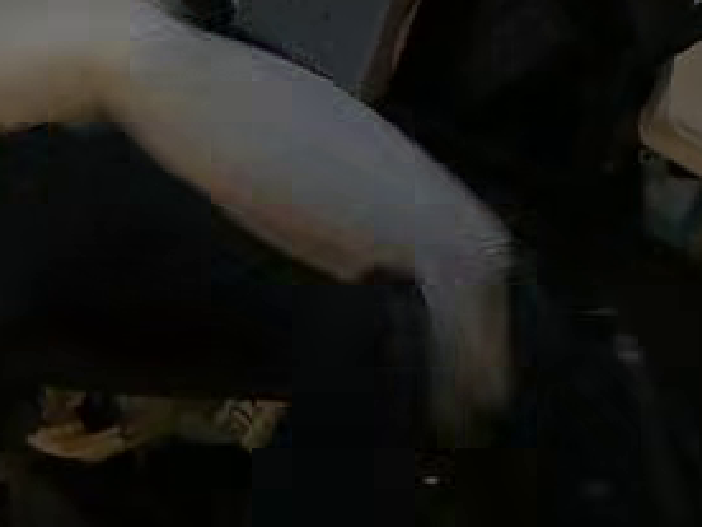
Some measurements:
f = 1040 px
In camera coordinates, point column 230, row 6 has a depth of 11.4 inches.
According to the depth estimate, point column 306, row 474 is 3.0 inches from the camera.
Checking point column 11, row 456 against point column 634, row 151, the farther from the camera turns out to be point column 11, row 456.
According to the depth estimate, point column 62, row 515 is 12.5 inches from the camera.
